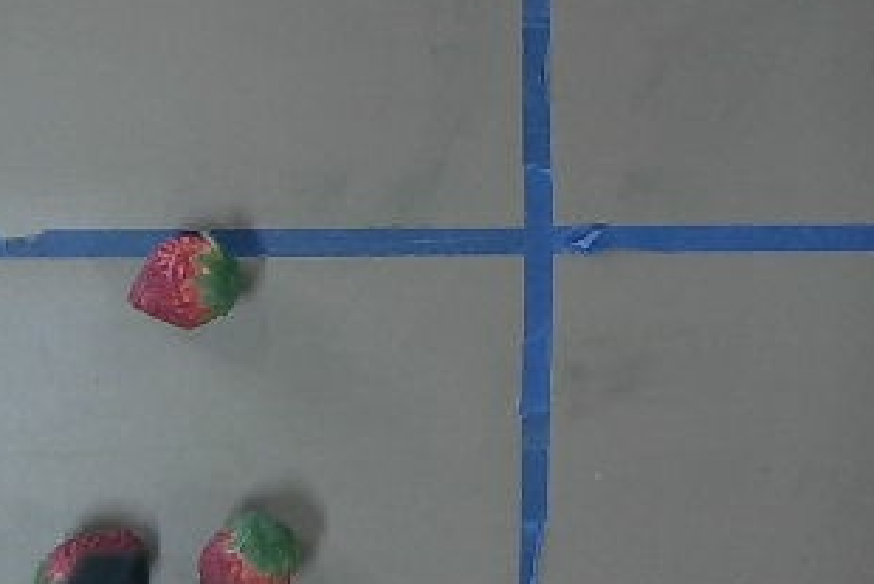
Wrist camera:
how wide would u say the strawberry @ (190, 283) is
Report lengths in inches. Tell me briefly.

Around 1.2 inches across.

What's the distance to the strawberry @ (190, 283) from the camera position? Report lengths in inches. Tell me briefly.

Looks like 17.2 inches.

